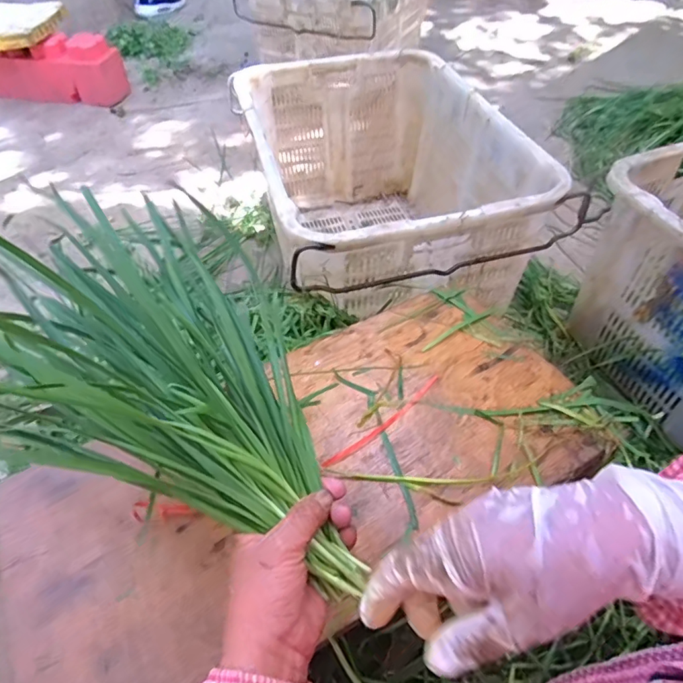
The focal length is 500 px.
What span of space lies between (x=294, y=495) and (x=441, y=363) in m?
0.305

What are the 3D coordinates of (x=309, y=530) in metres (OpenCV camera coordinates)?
(-0.021, 0.121, 0.320)

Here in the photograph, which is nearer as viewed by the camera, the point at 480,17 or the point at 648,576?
the point at 648,576

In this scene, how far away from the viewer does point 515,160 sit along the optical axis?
2.863 ft

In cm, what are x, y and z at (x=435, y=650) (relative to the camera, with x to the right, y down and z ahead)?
(4.9, 16.1, 26.1)

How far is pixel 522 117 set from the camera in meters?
1.559

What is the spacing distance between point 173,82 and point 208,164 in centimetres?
54.3

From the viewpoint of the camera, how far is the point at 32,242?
47.54 inches

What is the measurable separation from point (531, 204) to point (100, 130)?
136.9cm

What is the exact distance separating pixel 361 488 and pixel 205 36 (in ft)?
6.703

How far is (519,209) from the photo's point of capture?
28.78 inches

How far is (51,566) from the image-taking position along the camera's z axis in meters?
0.463

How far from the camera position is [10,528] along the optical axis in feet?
1.584

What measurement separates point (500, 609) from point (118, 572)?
0.359 metres

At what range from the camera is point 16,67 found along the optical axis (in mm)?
1569

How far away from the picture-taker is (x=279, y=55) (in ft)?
5.021

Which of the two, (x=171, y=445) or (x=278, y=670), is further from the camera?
(x=171, y=445)

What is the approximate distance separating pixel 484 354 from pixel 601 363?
40.9 cm

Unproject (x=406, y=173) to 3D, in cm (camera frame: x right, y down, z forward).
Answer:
(16.7, -43.6, 129.7)

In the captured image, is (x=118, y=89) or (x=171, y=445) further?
(x=118, y=89)

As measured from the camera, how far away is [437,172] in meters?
1.211

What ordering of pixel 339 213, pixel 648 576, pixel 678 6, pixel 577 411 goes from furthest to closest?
pixel 678 6 → pixel 339 213 → pixel 577 411 → pixel 648 576

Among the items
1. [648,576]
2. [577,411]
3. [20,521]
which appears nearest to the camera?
[648,576]
